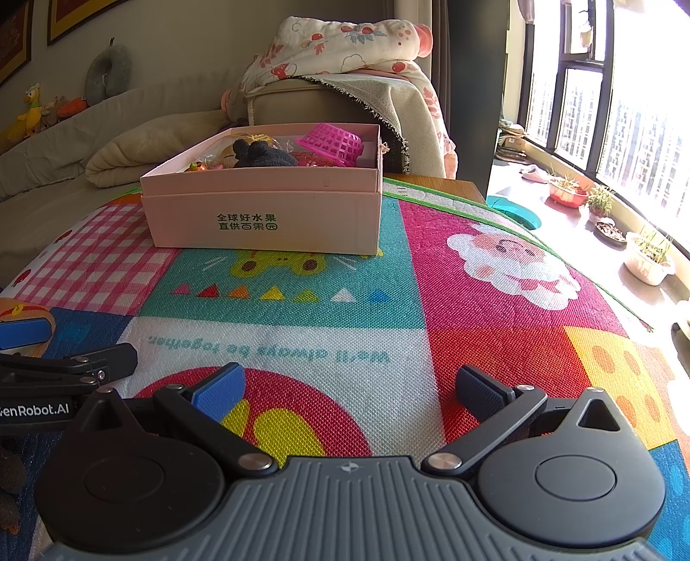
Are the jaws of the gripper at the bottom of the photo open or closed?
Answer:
Open
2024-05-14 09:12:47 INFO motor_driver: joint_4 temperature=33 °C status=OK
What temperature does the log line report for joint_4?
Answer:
33 °C
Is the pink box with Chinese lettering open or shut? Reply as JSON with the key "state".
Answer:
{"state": "open"}
camera to the folded floral blanket at [345, 43] distance pls
Answer in a sentence.
Answer:
The folded floral blanket at [345, 43] sits 40.4 centimetres from the camera.
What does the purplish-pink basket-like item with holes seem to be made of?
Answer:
Plastic
